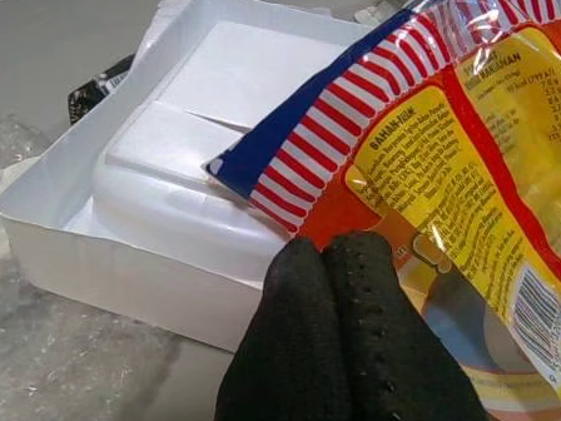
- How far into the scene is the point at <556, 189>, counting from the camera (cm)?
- 13.6 cm
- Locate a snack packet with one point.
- <502, 162>
